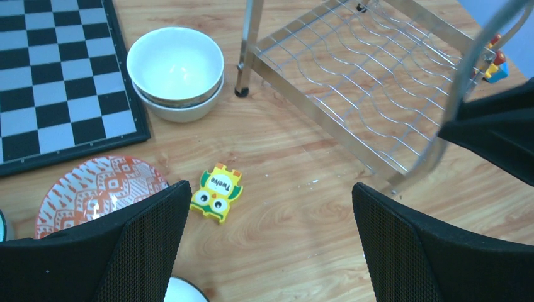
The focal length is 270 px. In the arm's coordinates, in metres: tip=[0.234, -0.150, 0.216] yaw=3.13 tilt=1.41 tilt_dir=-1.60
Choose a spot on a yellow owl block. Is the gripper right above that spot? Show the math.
Yellow owl block: pixel (219, 192)
Spot straight below the gripper: (242, 255)
Error right in the picture ~ -0.035 m
Error up in the picture ~ 0.070 m
Picture right, in the arm's axes = (cos(yaw), sin(yaw)) = (cos(3.13), sin(3.13)) = (-1.000, 0.012)
Picture up, in the arm's axes = (-sin(yaw), cos(yaw)) = (-0.012, -1.000)
Move = error right * picture right + error up * picture up = -0.035 * (-1.000, 0.012) + 0.070 * (-0.012, -1.000) = (0.034, -0.070) m
New position = tip + move = (0.234, -0.150) + (0.034, -0.070) = (0.268, -0.220) m
Length of the move = sqrt(0.034**2 + (-0.070)**2) = 0.078 m
Lined up (within 0.02 m)? 0.078 >= 0.02, so no
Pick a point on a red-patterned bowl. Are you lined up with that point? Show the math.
Red-patterned bowl: pixel (112, 182)
Spot straight below the gripper: (242, 255)
Error right in the picture ~ -0.153 m
Error up in the picture ~ 0.061 m
Picture right, in the arm's axes = (cos(yaw), sin(yaw)) = (cos(3.13), sin(3.13)) = (-1.000, 0.012)
Picture up, in the arm's axes = (-sin(yaw), cos(yaw)) = (-0.012, -1.000)
Move = error right * picture right + error up * picture up = -0.153 * (-1.000, 0.012) + 0.061 * (-0.012, -1.000) = (0.152, -0.063) m
New position = tip + move = (0.234, -0.150) + (0.152, -0.063) = (0.386, -0.213) m
Length of the move = sqrt(0.152**2 + (-0.063)**2) = 0.165 m
Lined up (within 0.02 m)? 0.165 >= 0.02, so no
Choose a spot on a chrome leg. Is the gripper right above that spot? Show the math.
Chrome leg: pixel (249, 34)
Spot straight below the gripper: (242, 255)
Error right in the picture ~ -0.019 m (measured in the arm's xy plane; from this camera angle, the point appears right of the landing spot)
Error up in the picture ~ 0.247 m
Picture right, in the arm's axes = (cos(yaw), sin(yaw)) = (cos(3.13), sin(3.13)) = (-1.000, 0.012)
Picture up, in the arm's axes = (-sin(yaw), cos(yaw)) = (-0.012, -1.000)
Move = error right * picture right + error up * picture up = -0.019 * (-1.000, 0.012) + 0.247 * (-0.012, -1.000) = (0.016, -0.247) m
New position = tip + move = (0.234, -0.150) + (0.016, -0.247) = (0.250, -0.397) m
Length of the move = sqrt(0.016**2 + (-0.247)**2) = 0.248 m
Lined up (within 0.02 m)? 0.248 >= 0.02, so no
